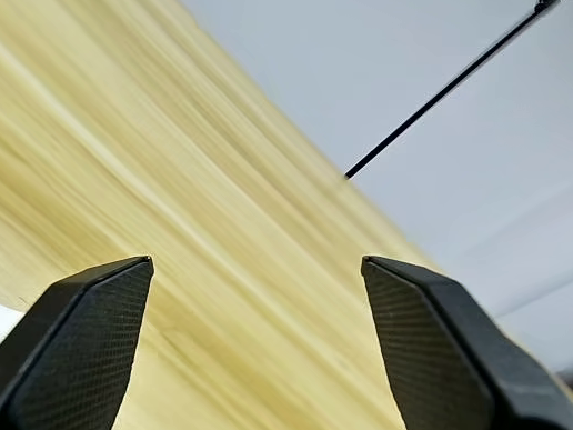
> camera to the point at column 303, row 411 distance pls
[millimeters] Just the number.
252
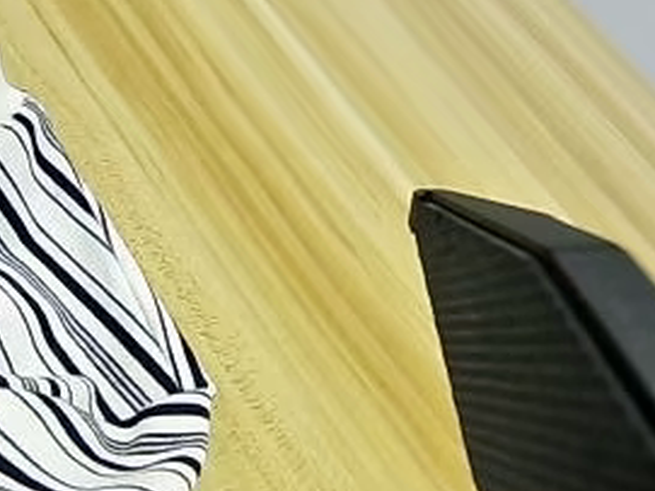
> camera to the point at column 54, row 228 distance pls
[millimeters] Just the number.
198
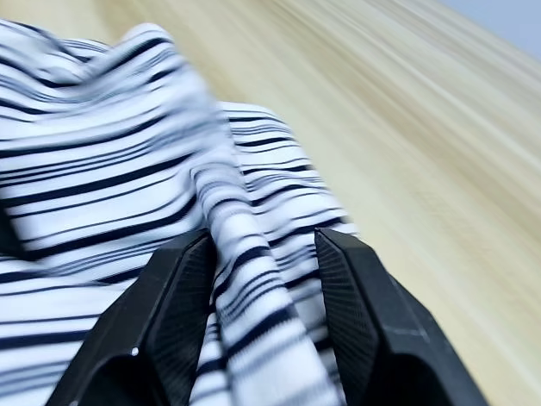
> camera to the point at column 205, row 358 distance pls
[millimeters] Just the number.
71
